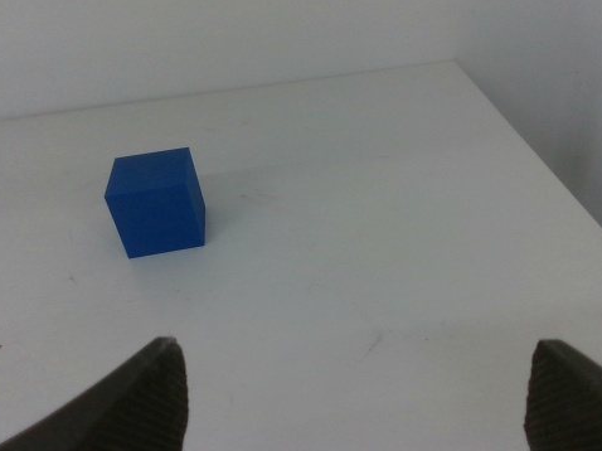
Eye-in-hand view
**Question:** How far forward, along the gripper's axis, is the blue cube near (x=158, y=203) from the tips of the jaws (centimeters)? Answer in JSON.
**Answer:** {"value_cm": 24.3}

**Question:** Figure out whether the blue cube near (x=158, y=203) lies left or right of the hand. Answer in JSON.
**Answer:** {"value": "left"}

